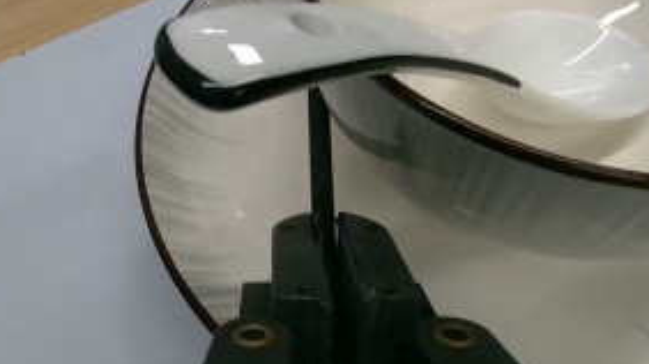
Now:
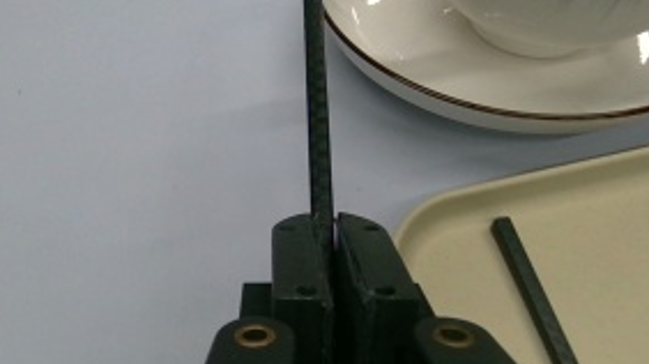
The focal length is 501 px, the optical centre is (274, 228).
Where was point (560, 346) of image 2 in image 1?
out of view
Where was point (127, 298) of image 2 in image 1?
out of view
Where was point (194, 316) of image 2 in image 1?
out of view
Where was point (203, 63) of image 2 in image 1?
[10, 312]
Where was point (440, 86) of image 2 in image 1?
hidden
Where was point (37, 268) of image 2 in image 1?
out of view
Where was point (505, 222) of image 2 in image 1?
out of view
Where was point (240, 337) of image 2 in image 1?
on the gripper
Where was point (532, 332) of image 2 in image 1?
out of view
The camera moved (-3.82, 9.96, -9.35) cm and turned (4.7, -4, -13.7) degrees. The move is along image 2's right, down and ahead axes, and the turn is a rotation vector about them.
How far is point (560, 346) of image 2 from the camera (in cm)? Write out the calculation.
Same point in image 1: out of view, so can't triangulate
Depth ~ 15.3 cm
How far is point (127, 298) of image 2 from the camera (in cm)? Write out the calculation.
Same point in image 1: out of view, so can't triangulate
Depth ~ 17.6 cm
